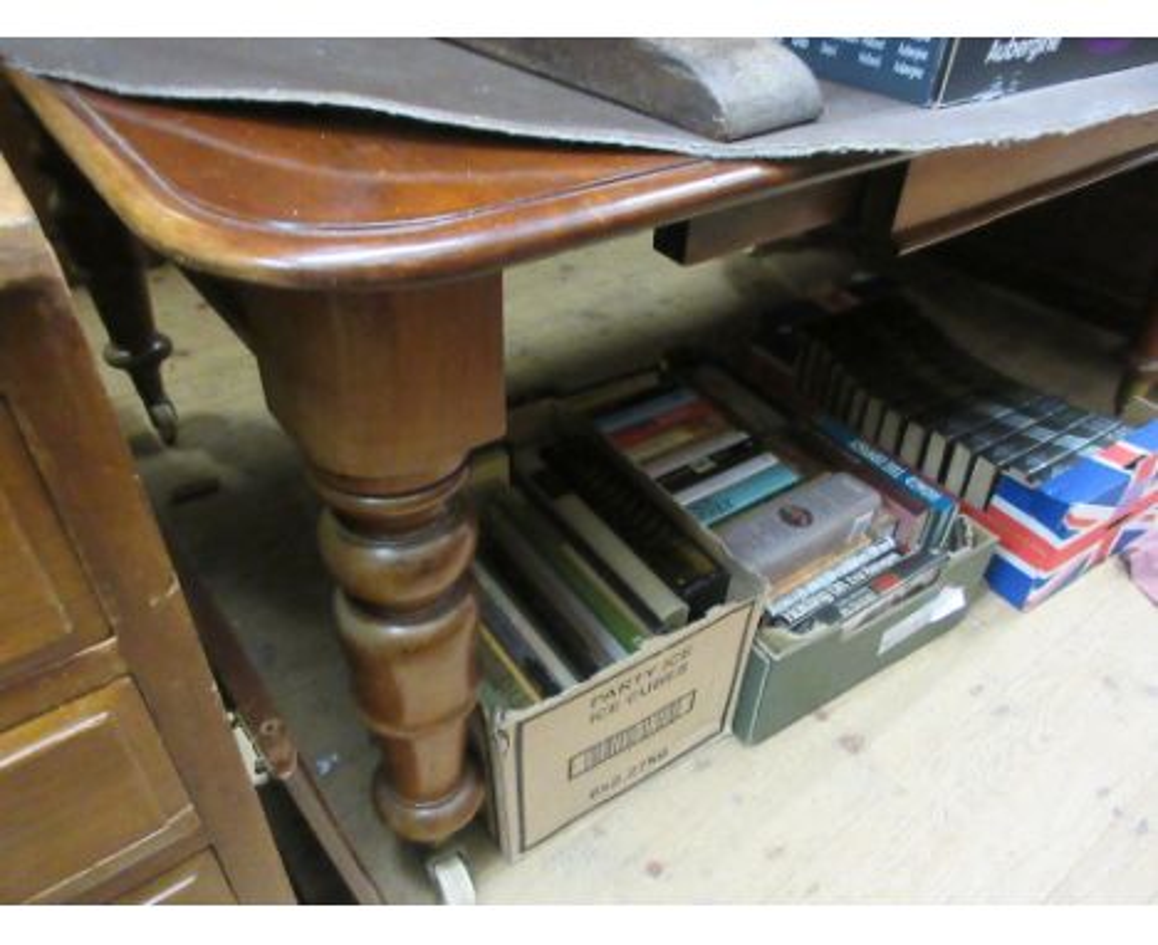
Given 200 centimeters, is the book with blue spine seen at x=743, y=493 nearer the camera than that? yes
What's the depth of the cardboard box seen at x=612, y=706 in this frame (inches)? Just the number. 49.8
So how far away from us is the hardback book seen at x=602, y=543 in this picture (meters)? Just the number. 1.401
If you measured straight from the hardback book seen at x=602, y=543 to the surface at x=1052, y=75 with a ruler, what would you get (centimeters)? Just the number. 65.0
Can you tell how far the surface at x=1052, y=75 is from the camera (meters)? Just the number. 1.067
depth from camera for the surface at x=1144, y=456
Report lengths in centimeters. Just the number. 156.2
